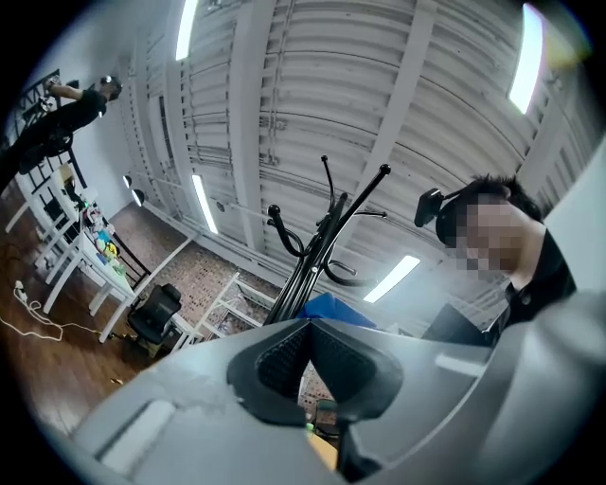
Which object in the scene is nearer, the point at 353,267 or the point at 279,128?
the point at 279,128

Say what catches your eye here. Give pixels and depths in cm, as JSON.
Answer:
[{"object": "cloth", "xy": [331, 308], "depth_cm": 20.6}, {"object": "rack", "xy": [309, 261], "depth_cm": 27.5}]

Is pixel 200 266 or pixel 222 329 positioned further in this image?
pixel 200 266

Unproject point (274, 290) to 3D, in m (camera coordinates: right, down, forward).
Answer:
(-0.773, 0.913, 2.964)

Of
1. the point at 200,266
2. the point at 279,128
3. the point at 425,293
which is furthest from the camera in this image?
the point at 200,266

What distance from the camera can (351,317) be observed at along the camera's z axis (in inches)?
7.91

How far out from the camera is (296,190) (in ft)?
6.608

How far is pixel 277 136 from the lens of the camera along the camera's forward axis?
154.4cm

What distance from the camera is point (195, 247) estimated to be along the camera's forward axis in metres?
3.167

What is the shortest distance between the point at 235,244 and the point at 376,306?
337.8 centimetres

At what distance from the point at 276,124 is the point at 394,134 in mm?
1355

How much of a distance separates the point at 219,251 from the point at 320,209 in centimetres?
280.4

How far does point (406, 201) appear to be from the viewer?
1.503 m

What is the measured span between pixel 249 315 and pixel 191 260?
2044mm

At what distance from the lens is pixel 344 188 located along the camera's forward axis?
5.690 ft

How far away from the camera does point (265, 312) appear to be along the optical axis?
103.13 inches

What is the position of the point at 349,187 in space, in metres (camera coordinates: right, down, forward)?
(0.503, -0.772, 1.690)

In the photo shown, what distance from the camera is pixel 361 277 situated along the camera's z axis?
8.908 ft
